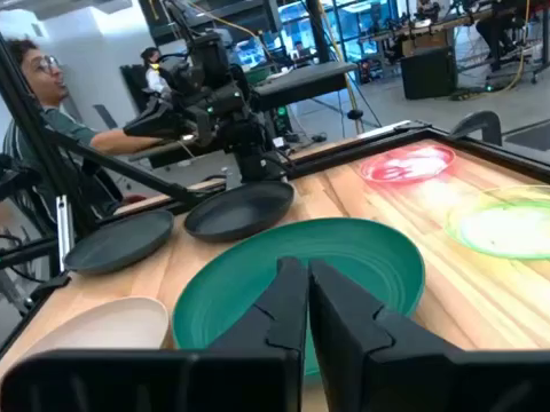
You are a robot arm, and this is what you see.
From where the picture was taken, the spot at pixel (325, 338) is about 85 millimetres away.
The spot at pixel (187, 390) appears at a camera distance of 35 millimetres.
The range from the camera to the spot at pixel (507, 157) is 548 millimetres.
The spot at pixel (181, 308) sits 375 millimetres from the camera.
